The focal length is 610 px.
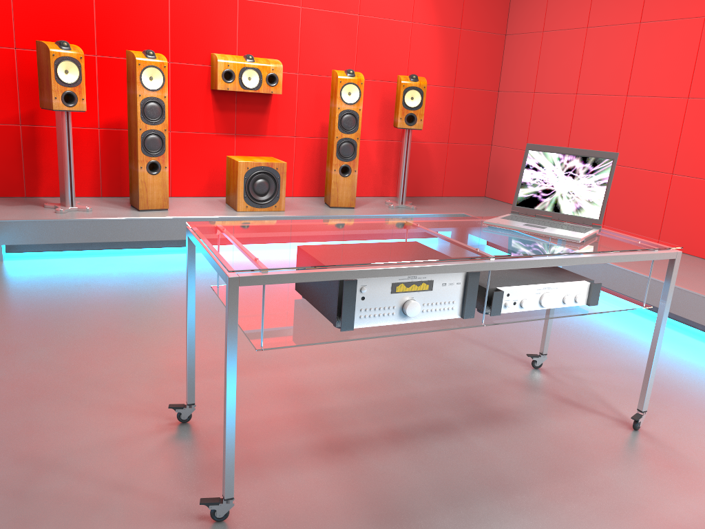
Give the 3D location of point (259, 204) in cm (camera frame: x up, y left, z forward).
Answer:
(47, 72, 473)

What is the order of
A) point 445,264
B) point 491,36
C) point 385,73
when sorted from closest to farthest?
point 445,264, point 385,73, point 491,36

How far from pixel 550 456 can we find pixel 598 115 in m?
3.44

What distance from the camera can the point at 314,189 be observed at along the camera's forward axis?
5240 mm

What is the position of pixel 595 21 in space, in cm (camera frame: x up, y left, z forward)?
(186, -186, 468)

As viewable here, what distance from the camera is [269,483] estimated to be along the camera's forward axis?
1.78 metres

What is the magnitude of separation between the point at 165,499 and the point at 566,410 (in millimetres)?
1494

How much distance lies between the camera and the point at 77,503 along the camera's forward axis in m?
1.63

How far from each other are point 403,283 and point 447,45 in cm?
427

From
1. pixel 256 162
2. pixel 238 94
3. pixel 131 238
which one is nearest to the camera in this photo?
pixel 131 238

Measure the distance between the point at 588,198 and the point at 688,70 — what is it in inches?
97.0

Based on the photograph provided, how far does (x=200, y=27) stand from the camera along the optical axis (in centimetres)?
451

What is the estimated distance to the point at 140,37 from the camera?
4.37 metres

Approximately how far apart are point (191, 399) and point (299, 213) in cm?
258

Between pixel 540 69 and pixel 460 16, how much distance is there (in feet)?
2.77

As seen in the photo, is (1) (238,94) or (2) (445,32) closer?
(1) (238,94)

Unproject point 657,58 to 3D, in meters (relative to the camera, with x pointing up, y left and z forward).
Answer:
(1.42, -2.10, 4.21)

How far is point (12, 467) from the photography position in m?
1.76

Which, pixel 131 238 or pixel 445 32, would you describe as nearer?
pixel 131 238

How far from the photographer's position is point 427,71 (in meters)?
5.38

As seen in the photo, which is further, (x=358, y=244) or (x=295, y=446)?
(x=295, y=446)

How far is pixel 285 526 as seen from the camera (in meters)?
1.60

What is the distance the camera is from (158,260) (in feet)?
12.9
